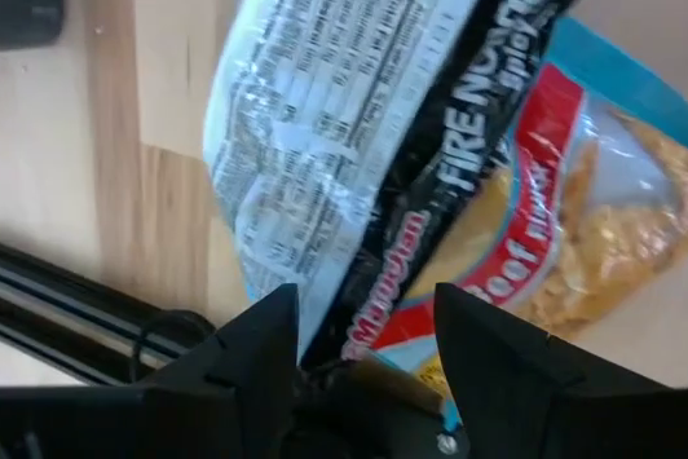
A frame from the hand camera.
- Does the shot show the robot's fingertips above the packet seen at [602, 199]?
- no
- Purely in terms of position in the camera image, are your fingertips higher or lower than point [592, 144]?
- lower
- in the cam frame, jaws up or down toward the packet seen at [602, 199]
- up
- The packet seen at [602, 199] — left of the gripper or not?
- no
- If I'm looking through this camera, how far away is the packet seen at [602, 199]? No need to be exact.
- 5 inches
